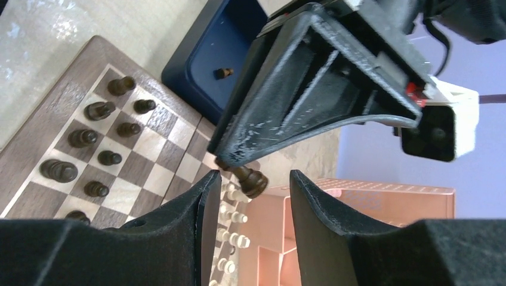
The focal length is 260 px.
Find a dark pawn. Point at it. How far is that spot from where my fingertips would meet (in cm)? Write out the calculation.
Where the fingertips would meet: pixel (255, 173), depth ≈ 15.0 cm
Dark pawn: pixel (60, 171), depth ≈ 18.5 cm
Forward = object depth - fingertip depth = 18.5 - 15.0 = 3.5 cm
Right of the fingertips ≈ -14.1 cm
Down from the fingertips ≈ 0.2 cm
Distance = √(forward² + right² + down²) = √(3.5² + (-14.1)² + 0.2²) = 14.5 cm
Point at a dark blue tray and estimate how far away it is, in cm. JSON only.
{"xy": [231, 21], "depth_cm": 41.2}
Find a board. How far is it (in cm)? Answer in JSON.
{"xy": [166, 163], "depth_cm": 30.1}
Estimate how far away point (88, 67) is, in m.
0.241
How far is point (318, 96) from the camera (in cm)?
14.4
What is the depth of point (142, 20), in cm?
30.5
